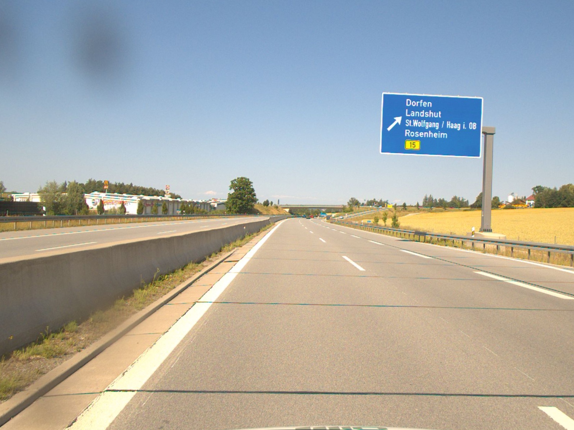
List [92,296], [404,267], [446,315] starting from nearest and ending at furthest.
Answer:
[92,296] < [446,315] < [404,267]

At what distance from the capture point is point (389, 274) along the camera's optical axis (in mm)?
15629

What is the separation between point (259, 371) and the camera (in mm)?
5828

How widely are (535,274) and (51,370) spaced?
14728mm

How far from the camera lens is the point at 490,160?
3956 centimetres

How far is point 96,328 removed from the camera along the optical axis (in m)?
7.57

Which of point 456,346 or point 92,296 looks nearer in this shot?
point 456,346

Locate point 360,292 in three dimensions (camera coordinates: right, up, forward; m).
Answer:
(1.50, -1.50, 11.71)

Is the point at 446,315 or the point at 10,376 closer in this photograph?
the point at 10,376

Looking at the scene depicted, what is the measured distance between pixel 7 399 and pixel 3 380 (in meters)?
0.41

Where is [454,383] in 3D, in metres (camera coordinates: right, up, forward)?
(1.57, -1.51, 5.39)

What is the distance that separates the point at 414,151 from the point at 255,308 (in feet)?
104

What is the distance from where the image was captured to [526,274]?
16853 mm

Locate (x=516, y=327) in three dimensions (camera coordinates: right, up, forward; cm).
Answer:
(325, -153, 810)

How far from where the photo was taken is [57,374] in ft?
18.3

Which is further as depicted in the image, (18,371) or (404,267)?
(404,267)

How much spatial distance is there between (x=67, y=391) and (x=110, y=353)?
144 centimetres

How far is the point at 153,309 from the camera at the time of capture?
915 centimetres

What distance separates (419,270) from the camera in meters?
17.2

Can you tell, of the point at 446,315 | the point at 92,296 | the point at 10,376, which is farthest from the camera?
the point at 446,315

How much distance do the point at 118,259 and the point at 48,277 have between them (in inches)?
113

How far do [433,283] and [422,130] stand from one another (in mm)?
27435

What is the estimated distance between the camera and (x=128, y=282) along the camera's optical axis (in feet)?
34.2
